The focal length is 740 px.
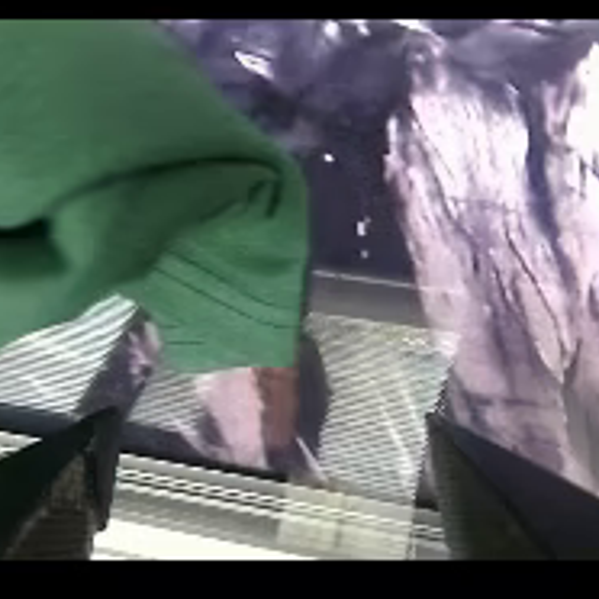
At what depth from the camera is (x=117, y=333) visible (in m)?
0.27

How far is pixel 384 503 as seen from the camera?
1.000ft

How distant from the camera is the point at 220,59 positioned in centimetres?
20.2

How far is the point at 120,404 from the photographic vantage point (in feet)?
0.98

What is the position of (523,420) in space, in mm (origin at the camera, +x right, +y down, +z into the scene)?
(77, 42, 261)

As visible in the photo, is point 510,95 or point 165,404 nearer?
point 510,95

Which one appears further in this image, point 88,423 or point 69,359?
point 69,359

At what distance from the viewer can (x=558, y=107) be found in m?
0.19

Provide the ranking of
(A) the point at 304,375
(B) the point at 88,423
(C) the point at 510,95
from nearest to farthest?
(B) the point at 88,423
(C) the point at 510,95
(A) the point at 304,375

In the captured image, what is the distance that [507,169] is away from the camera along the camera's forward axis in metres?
0.21

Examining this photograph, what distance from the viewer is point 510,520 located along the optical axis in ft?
0.40

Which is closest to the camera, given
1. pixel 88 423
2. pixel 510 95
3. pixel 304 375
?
pixel 88 423

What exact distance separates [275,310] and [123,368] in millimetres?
97

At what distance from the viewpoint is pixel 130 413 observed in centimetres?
30.1

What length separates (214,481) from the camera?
0.32 meters

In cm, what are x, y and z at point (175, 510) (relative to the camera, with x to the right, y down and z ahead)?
(-5.7, 9.7, 33.5)

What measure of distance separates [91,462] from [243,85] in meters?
0.11

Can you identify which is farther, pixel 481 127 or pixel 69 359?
pixel 69 359

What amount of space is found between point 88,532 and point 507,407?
160 mm

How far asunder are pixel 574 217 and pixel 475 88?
47 millimetres

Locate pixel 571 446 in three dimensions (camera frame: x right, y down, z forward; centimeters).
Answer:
(9.5, 5.1, 26.3)

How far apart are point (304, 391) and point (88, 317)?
0.278 ft

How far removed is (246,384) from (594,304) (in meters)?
0.12
